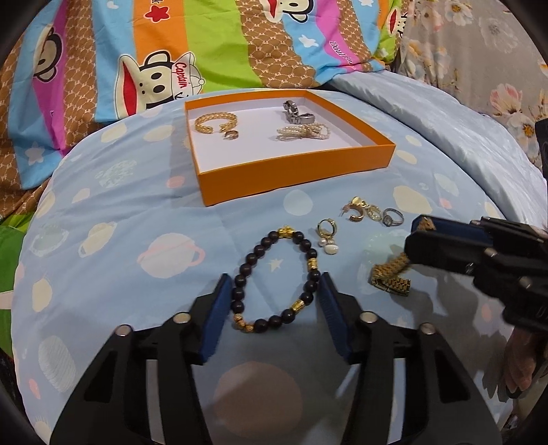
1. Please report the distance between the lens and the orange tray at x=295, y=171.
170 mm
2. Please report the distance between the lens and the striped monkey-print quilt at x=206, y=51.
358 mm
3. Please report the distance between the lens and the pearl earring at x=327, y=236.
147 mm
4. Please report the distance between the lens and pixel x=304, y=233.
152 mm
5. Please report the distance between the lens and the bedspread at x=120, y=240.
136 mm
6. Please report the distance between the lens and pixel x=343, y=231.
154 mm
